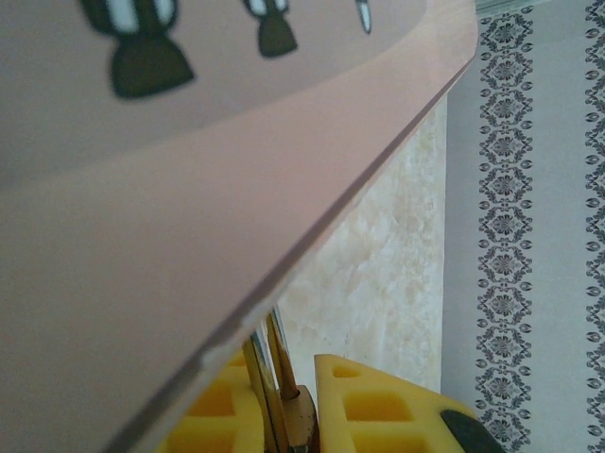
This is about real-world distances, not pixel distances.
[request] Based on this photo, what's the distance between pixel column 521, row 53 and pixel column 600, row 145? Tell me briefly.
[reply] About 18.1 centimeters apart.
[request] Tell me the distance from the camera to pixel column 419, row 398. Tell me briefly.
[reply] Looks like 6.6 centimeters.
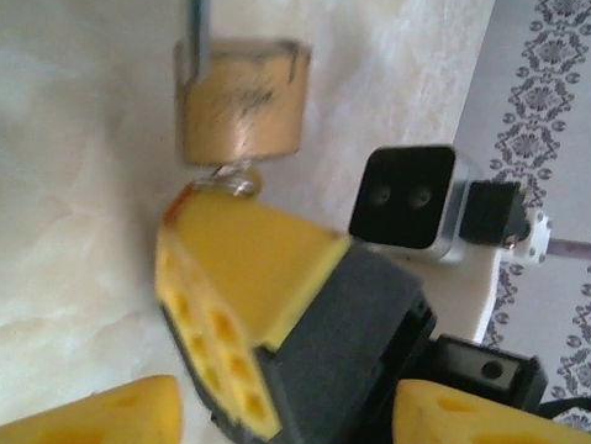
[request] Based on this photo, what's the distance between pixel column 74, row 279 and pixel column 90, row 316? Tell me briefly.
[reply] About 1.5 centimeters apart.
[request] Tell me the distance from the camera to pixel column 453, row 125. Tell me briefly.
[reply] Looks like 53.0 centimeters.
